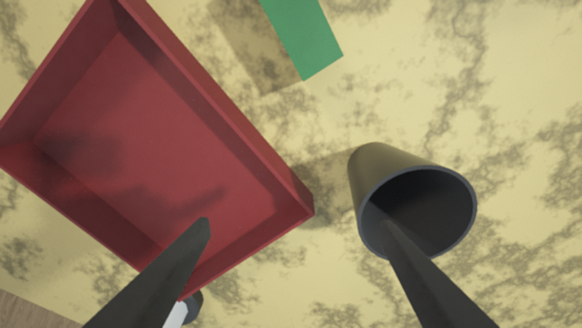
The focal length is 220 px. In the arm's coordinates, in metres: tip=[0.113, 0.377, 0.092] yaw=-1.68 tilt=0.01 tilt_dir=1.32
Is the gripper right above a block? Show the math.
Block: pixel (304, 34)
Where the gripper would land: (297, 138)
Gap right in the image: about 0.003 m
Gap up in the image: about 0.097 m
Image right, in the arm's axes = (cos(yaw), sin(yaw)) = (cos(-1.68), sin(-1.68)) = (-0.109, -0.994)
Image up, in the arm's axes = (-sin(yaw), cos(yaw)) = (0.994, -0.109)
Move = gap right * image right + gap up * image up = 0.003 * (-0.109, -0.994) + 0.097 * (0.994, -0.109) = (0.096, -0.014) m
Target = tip + move = (0.113, 0.377) + (0.096, -0.014) = (0.209, 0.363) m
Length of the move = sqrt(0.096^2 + (-0.014)^2) = 0.097 m
Lined up (within 0.02 m)? 0.097 >= 0.02, so no
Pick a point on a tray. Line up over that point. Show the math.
Tray: pixel (146, 146)
Where the gripper would land: (297, 138)
Gap right in the image: about -0.179 m
Gap up in the image: about -0.011 m
Image right, in the arm's axes = (cos(yaw), sin(yaw)) = (cos(-1.68), sin(-1.68)) = (-0.109, -0.994)
Image up, in the arm's axes = (-sin(yaw), cos(yaw)) = (0.994, -0.109)
Move = gap right * image right + gap up * image up = -0.179 * (-0.109, -0.994) + (-0.011) * (0.994, -0.109) = (0.009, 0.179) m
Target = tip + move = (0.113, 0.377) + (0.009, 0.179) = (0.122, 0.556) m
Length of the move = sqrt(0.009^2 + 0.179^2) = 0.179 m
Lined up before the move (within 0.02 m)? 0.179 >= 0.02, so no
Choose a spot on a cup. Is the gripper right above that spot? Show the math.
Cup: pixel (409, 199)
Where the gripper would land: (297, 138)
Gap right in the image: about 0.118 m
Gap up in the image: about -0.050 m
Image right, in the arm's axes = (cos(yaw), sin(yaw)) = (cos(-1.68), sin(-1.68)) = (-0.109, -0.994)
Image up, in the arm's axes = (-sin(yaw), cos(yaw)) = (0.994, -0.109)
Move = gap right * image right + gap up * image up = 0.118 * (-0.109, -0.994) + (-0.050) * (0.994, -0.109) = (-0.063, -0.112) m
Target = tip + move = (0.113, 0.377) + (-0.063, -0.112) = (0.050, 0.265) m
Length of the move = sqrt((-0.063)^2 + (-0.112)^2) = 0.129 m
Lined up (within 0.02 m)? 0.129 >= 0.02, so no
